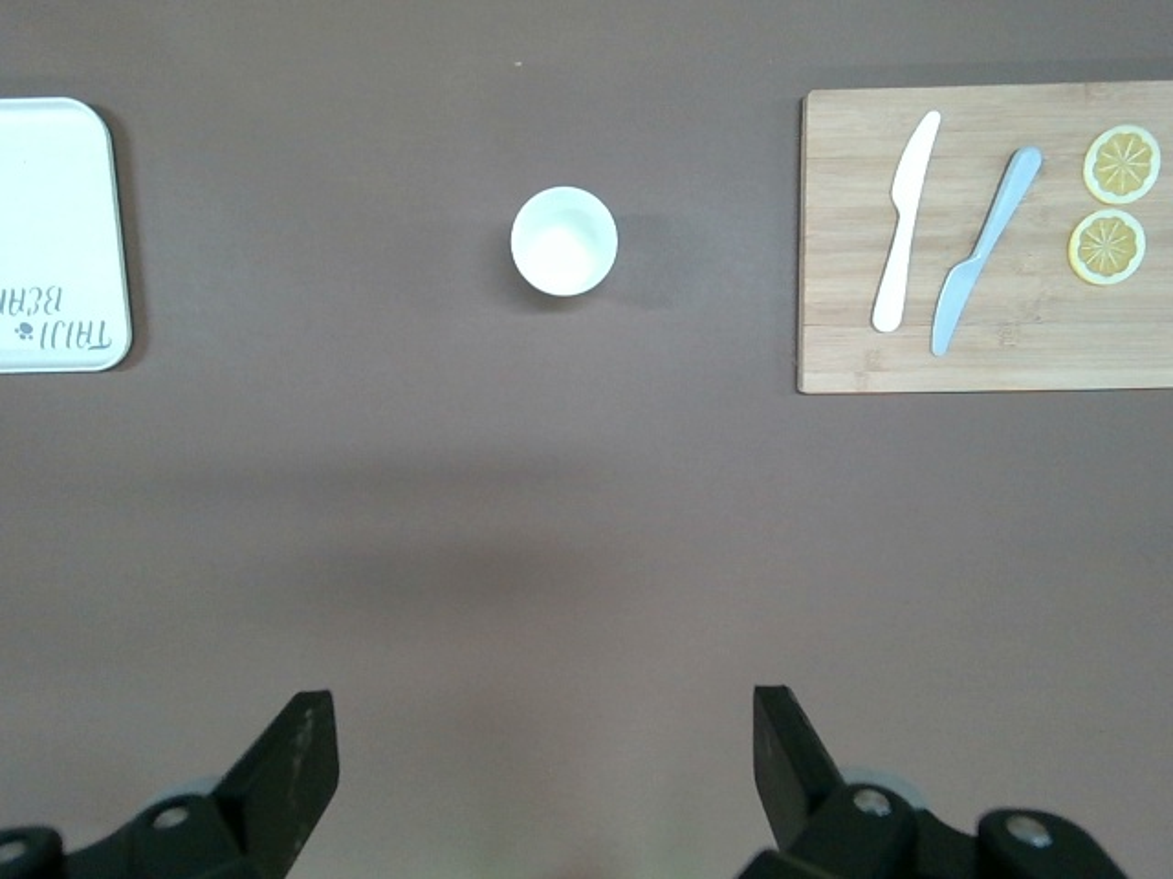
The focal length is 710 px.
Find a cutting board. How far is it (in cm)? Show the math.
Location: (1036, 330)
Endpoints: (986, 86), (986, 389)
Apparent size = 389 − 86 = 303 px
True size ≈ 23.6 cm
Distance from the camera = focal length × true size ÷ apparent size = 710 × 23.6 ÷ 303 = 55.3 cm
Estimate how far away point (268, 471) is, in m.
0.616
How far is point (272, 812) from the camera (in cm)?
11.9
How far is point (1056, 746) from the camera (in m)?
0.631
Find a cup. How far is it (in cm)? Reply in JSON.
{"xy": [563, 242], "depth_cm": 58.2}
